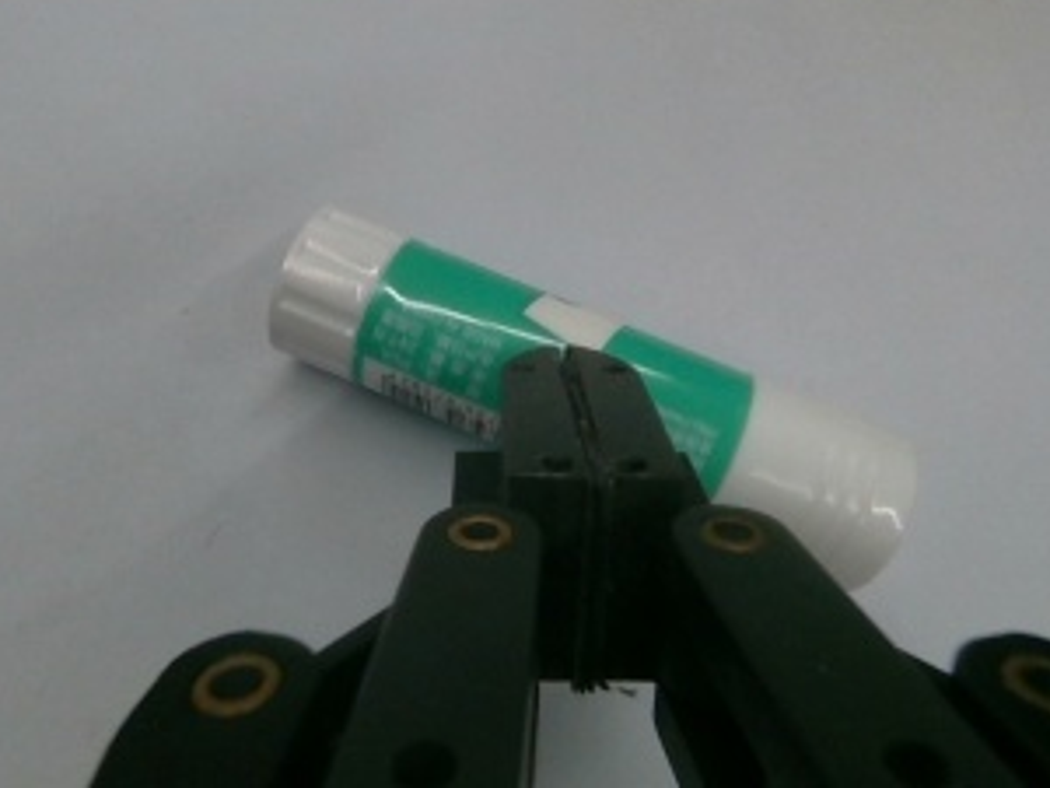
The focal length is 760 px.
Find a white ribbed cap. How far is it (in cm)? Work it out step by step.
Location: (341, 253)
Endpoints: (299, 359), (356, 220)
Size in the image = sqrt((356 - 299)**2 + (359 - 220)**2) = 150 px
Physical size ~ 2.4 cm
Distance from the camera = focal length * physical size / size in the image = 760 * 2.4 / 150 = 12.2 cm
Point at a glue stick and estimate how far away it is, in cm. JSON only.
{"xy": [397, 316], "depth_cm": 11.4}
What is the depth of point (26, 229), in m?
0.140
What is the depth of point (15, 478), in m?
0.121
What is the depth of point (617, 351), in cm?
9.9
